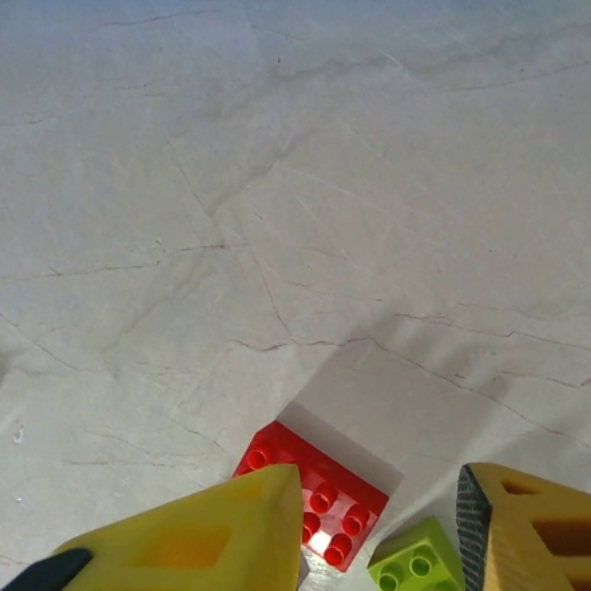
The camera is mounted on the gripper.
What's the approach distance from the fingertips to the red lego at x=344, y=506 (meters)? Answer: 0.090 m
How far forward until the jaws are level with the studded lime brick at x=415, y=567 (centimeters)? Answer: 7.5 cm
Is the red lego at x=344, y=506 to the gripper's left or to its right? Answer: Left
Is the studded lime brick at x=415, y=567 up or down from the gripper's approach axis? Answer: Down
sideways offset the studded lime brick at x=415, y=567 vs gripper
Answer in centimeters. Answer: Right 1.6 cm
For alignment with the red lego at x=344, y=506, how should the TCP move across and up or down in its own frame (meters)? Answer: Left 0.014 m / down 0.104 m
